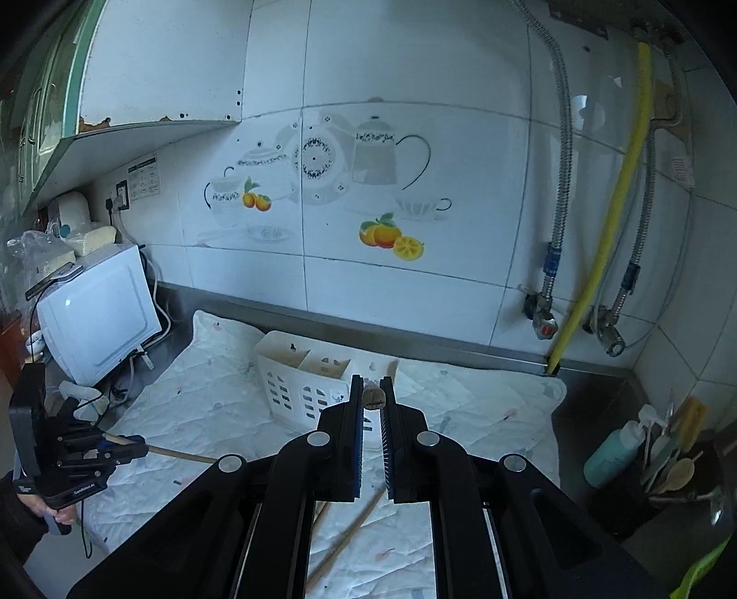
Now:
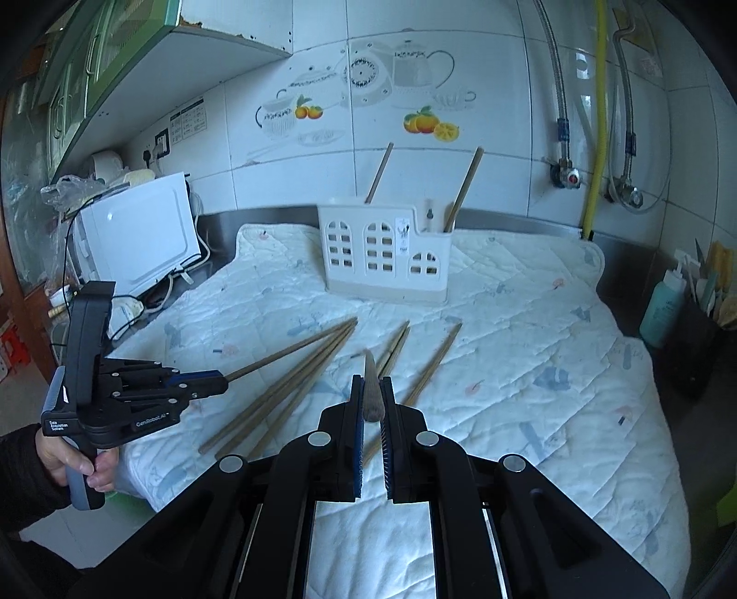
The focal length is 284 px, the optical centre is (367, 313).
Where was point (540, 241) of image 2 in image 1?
[497, 376]
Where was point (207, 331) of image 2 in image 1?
[167, 453]
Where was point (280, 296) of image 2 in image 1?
[229, 419]
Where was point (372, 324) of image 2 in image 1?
hidden
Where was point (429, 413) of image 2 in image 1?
[341, 572]
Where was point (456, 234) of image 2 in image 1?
[407, 365]
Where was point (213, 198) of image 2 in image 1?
[170, 268]
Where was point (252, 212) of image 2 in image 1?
[206, 295]
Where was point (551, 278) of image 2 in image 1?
[502, 408]
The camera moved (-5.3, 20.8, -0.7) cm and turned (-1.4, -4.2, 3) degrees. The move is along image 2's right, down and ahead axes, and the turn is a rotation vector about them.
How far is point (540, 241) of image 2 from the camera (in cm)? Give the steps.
In image 1: (497, 376)
Lens distortion: too large to triangulate
Estimated depth ≈ 41.9 cm
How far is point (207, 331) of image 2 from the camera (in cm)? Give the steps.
In image 1: (167, 453)
Lens distortion: too large to triangulate
Estimated depth ≈ 36.9 cm
